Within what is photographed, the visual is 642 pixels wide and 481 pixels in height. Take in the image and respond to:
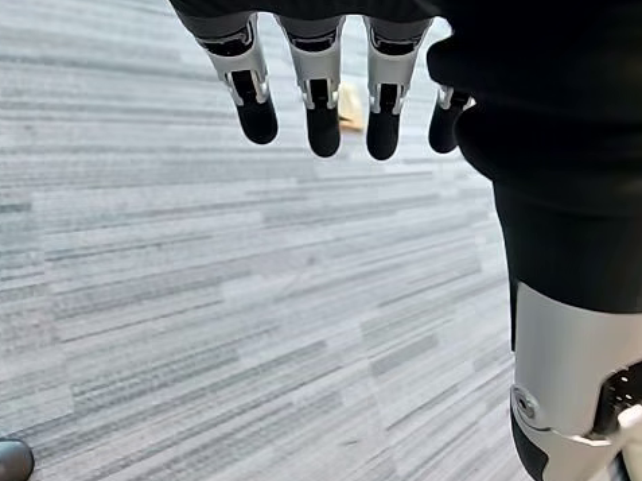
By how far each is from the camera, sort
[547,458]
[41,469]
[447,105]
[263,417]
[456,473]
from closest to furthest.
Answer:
[547,458] → [447,105] → [41,469] → [263,417] → [456,473]

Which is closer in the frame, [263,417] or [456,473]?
[263,417]

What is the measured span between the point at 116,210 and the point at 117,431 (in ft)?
0.937

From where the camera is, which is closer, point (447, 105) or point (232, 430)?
point (447, 105)

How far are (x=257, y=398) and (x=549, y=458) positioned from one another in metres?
0.646

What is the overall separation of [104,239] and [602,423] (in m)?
0.622

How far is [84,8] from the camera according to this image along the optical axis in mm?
631

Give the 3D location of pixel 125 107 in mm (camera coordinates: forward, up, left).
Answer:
(639, 194, 282)

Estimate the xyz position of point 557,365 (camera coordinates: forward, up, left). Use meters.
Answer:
(0.064, -0.020, -0.037)

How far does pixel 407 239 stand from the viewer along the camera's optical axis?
93.7cm

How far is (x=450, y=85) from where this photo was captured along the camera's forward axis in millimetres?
62

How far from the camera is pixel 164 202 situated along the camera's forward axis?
2.110 ft

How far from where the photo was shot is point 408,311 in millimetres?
899

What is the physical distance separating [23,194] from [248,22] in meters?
0.548

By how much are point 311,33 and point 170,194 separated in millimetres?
567

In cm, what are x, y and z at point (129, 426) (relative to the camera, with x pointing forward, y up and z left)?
(56.6, -23.7, 24.2)

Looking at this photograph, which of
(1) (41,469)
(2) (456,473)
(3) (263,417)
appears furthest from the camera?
(2) (456,473)

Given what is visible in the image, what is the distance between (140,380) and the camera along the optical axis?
0.582 m

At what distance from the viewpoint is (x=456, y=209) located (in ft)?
3.475

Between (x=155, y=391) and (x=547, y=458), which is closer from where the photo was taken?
(x=547, y=458)

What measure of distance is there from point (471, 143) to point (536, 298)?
0.026 m

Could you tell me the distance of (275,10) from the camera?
89 millimetres

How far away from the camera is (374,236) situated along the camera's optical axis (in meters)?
0.886
